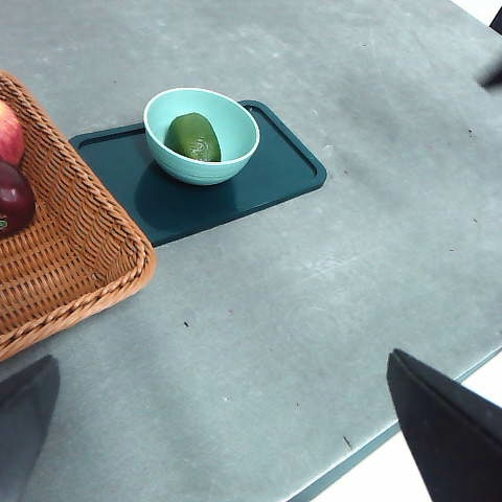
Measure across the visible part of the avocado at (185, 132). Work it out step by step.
True size ≈ 5.7 cm
Opposite edges: (168, 127), (218, 143)
Size in pixels = sqrt((218 - 168)^2 + (143 - 127)^2) = 52 px
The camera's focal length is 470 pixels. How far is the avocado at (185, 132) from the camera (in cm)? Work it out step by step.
Distance from the camera = focal length * true size / size in pixels = 470 * 5.7 / 52 = 51.5 cm
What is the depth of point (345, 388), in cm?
39.9
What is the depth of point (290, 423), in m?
0.370
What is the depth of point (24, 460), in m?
0.105
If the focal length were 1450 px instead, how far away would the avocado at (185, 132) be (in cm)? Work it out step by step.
Distance from the camera = focal length * true size / size in pixels = 1450 * 5.7 / 52 = 158.9 cm
